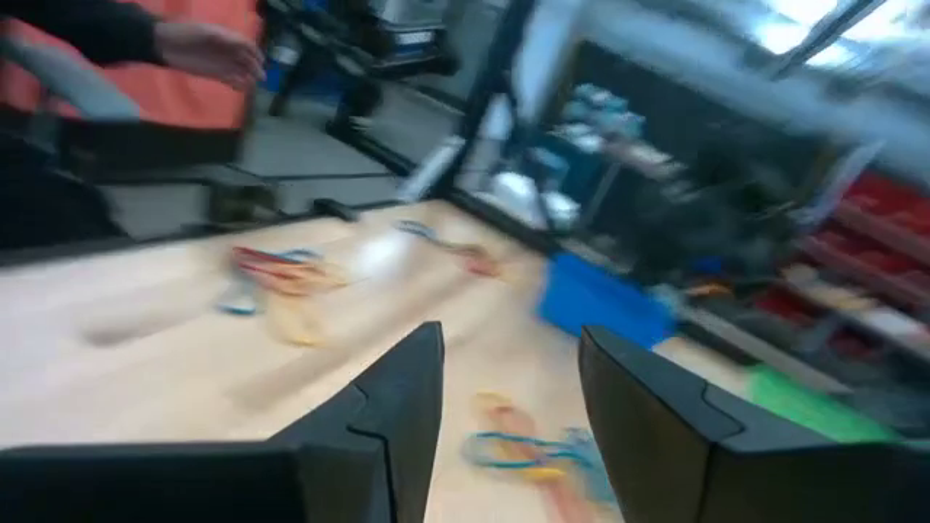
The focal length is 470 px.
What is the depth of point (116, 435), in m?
0.232
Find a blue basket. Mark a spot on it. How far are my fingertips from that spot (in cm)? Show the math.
Where the fingertips would meet: at (512, 343), depth ≈ 10.9 cm
Blue basket: at (589, 298), depth ≈ 52.4 cm
Forward = object depth − fingertip depth = 52.4 − 10.9 = 41.5 cm
Right of the fingertips ≈ 12.6 cm
Down from the fingertips ≈ 2.1 cm
Total distance = √(forward² + right² + down²) = √(41.5² + 12.6² + 2.1²) = 43.4 cm
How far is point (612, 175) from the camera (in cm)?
275.1
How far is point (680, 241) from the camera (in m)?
0.525
